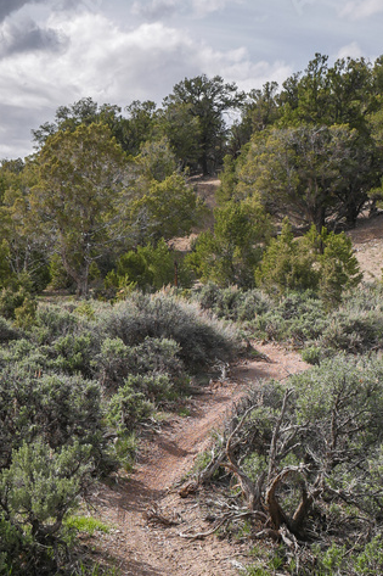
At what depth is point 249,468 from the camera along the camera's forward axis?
244 inches

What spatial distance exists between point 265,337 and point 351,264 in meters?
4.98

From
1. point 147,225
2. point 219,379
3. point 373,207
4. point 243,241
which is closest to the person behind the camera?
point 219,379

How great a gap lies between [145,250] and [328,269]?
409 inches

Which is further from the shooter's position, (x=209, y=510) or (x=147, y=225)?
(x=147, y=225)

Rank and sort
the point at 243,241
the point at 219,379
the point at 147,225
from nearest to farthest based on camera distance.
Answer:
the point at 219,379, the point at 243,241, the point at 147,225

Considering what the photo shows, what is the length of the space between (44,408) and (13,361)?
204 cm

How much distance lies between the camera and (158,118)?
60255 mm

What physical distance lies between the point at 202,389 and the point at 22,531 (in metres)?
7.63

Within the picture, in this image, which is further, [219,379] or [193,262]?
[193,262]

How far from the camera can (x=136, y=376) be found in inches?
424

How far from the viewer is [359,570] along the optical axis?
434 centimetres

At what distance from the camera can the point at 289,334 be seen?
16.6m

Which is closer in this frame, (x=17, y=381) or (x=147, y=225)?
(x=17, y=381)

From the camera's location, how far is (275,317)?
18.0 m

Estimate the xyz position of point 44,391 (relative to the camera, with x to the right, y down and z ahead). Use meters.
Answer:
(-1.90, 1.36, 7.71)

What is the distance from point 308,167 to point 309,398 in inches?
1303

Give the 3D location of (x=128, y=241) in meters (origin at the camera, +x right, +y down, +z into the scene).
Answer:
(-3.06, -2.12, 30.39)

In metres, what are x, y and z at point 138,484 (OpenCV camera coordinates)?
(-0.71, 2.58, 7.59)

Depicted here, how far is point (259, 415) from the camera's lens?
7.01 metres

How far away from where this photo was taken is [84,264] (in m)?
29.0

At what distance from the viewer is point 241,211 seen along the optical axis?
27.5 m

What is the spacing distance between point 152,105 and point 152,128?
4.69 m
